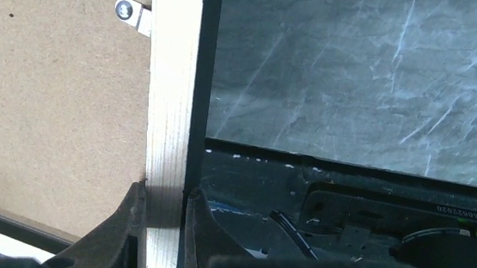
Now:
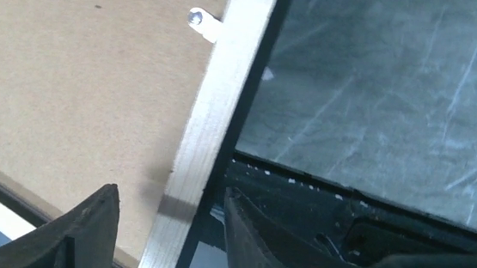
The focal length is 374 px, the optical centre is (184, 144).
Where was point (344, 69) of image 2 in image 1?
[270, 25]
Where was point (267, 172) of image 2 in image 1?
[209, 150]
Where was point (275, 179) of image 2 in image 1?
[218, 156]
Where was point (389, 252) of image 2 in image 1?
[349, 214]
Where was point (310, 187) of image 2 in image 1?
[257, 160]
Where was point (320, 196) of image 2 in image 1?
[269, 167]
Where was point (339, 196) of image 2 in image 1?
[289, 165]
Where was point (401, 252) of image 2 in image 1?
[362, 213]
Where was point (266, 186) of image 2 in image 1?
[210, 165]
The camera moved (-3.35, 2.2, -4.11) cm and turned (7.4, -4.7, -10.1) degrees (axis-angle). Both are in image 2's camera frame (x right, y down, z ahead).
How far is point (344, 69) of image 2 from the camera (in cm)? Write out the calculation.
Same point in image 1: (270, 25)
Lens distortion: small
With the camera's turn undone = (270, 25) rotated by (-7.4, 4.7, 10.1) degrees = (315, 93)
Disparity in x = 315 - 344 = -29 px
Pixels from centre = 315 - 184 = 131 px
Depth = (focal length × move right - pixels from centre × move ahead) / disparity = (374 × (-3.35) - 131 × (-4.11)) / (-29) = (-1252.9 - (-538.41)) / (-29) = -714.49 / (-29) = 24.6 cm
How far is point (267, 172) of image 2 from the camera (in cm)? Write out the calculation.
Same point in image 1: (209, 150)
Lens distortion: small
With the camera's turn undone = (209, 150) rotated by (-7.4, 4.7, 10.1) degrees = (235, 206)
Disparity in y = 206 - 172 = 34 px
Pixels from centre = 206 - 144 = 62 px
Depth = (focal length × move down - pixels from centre × move ahead) / disparity = (374 × 2.2 - 62 × (-4.11)) / 34 = (822.8 - (-254.82)) / 34 = 1077.62 / 34 = 31.7 cm
